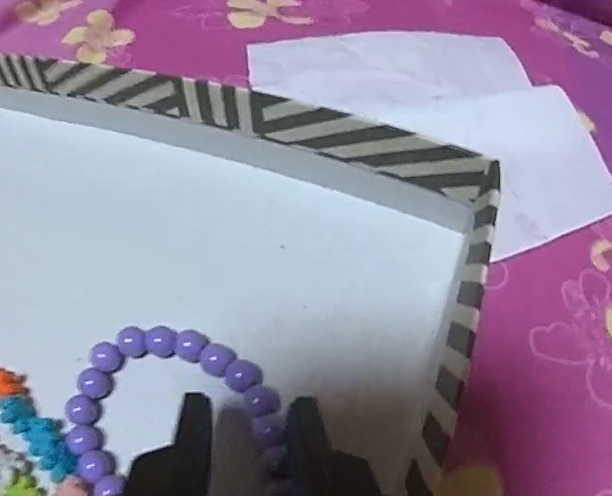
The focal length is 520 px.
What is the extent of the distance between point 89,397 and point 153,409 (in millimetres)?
20

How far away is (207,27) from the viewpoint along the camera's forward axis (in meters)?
0.256

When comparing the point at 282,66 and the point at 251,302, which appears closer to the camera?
the point at 251,302

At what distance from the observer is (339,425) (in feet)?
0.456

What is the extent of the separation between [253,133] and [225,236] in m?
0.037

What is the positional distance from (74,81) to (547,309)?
198 mm

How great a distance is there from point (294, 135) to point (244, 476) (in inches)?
4.25

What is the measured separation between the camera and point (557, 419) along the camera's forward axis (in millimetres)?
139

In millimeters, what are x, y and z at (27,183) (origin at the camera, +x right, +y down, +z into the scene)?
(-115, -29, 194)

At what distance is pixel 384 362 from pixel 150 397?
0.070m

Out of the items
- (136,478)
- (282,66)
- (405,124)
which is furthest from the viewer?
(282,66)

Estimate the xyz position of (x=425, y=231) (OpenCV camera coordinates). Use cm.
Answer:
(4.0, -0.6, 17.2)

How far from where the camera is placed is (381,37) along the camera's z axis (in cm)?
24.3

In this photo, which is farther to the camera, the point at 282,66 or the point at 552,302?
the point at 282,66

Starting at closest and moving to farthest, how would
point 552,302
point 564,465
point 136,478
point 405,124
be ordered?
point 136,478, point 564,465, point 552,302, point 405,124

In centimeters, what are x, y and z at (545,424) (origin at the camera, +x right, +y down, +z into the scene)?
(7.4, 5.1, 13.9)

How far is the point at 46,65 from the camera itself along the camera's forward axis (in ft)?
0.615

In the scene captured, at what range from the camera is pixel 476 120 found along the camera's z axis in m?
0.191

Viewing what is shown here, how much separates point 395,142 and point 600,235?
0.092 m

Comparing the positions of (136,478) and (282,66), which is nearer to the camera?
(136,478)

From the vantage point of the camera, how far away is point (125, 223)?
7.06 inches

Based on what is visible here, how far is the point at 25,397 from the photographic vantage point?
0.141 metres

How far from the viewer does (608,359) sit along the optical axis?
0.149 m
